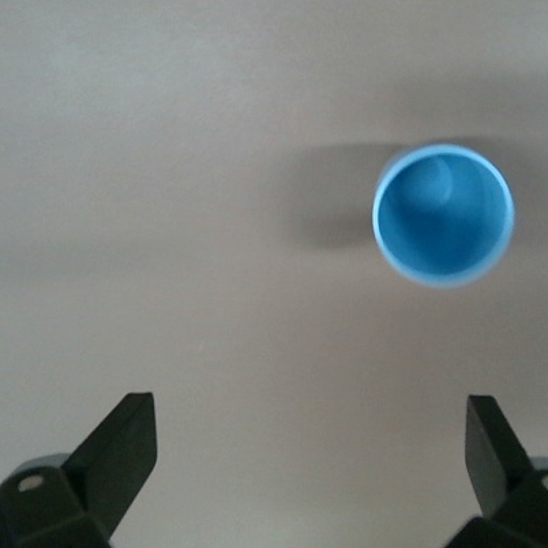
Input: How far in the gripper's pointing direction does the blue cup lie beyond the fingertips?
Output: 22.9 cm
Input: distance left right from fingers to the blue cup?
Output: 8.3 cm right
Input: Operator here: in the gripper camera, should I jog up or down to aim at the blue cup?
Output: Up
